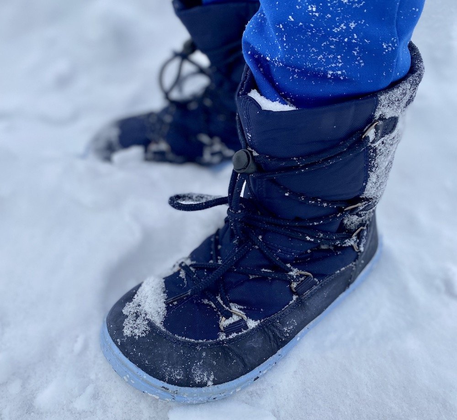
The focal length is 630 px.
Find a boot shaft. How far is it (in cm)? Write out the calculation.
Position in the image: (325, 155)
Opposite edges: (244, 193), (422, 76)
Span in the image = sqrt((422 - 244)^2 + (193 - 76)^2) = 213 px
Actual span: about 13.4 cm
Distance = focal length * actual span / span in the image = 630 * 13.4 / 213 = 39.6 cm
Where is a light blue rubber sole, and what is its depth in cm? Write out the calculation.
Position in the image: (221, 389)
Opposite edges: (130, 384), (379, 256)
Span in the image = sqrt((379 - 130)^2 + (384 - 256)^2) = 280 px
Actual span: about 18.3 cm
Distance = focal length * actual span / span in the image = 630 * 18.3 / 280 = 41.2 cm
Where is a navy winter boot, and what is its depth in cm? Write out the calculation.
Position in the image: (265, 246)
Opposite edges: (147, 391), (419, 55)
Span in the image = sqrt((419 - 147)^2 + (391 - 55)^2) = 432 px
Actual span: about 28.9 cm
Distance = focal length * actual span / span in the image = 630 * 28.9 / 432 = 42.1 cm
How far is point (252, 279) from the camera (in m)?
0.43
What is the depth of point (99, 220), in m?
0.54
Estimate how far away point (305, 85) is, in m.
0.38
